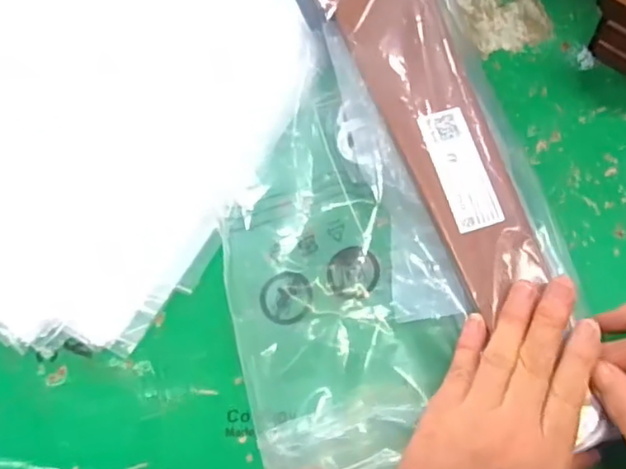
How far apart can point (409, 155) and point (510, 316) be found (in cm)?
11.9

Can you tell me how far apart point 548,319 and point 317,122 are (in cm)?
20.7

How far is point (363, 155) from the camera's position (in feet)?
1.39

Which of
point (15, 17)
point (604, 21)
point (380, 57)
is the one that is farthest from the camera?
point (15, 17)

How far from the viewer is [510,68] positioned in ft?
1.47

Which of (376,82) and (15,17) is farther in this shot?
(15,17)

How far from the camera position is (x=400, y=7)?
42.3 centimetres

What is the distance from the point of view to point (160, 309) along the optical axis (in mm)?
415

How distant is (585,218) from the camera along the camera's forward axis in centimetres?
40.3

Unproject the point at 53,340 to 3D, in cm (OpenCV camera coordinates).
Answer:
(-15.5, 6.5, 41.3)

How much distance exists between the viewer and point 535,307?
330 mm

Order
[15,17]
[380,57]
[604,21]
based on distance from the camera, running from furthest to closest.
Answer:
[15,17] > [380,57] > [604,21]

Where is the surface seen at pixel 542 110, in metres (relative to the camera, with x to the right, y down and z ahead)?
(0.164, -0.089, 0.434)

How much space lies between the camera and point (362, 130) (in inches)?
16.79

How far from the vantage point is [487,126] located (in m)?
0.39

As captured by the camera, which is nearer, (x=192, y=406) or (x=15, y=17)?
(x=192, y=406)

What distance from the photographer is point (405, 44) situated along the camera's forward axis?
0.42 m

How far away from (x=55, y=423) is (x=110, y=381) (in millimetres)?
37

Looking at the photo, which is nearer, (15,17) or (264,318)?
(264,318)

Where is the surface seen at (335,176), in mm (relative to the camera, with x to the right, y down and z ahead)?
(17, -38, 424)

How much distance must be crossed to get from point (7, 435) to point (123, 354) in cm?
7.6

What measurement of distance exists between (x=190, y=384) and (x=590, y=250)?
0.877 ft

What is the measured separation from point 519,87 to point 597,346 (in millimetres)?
208
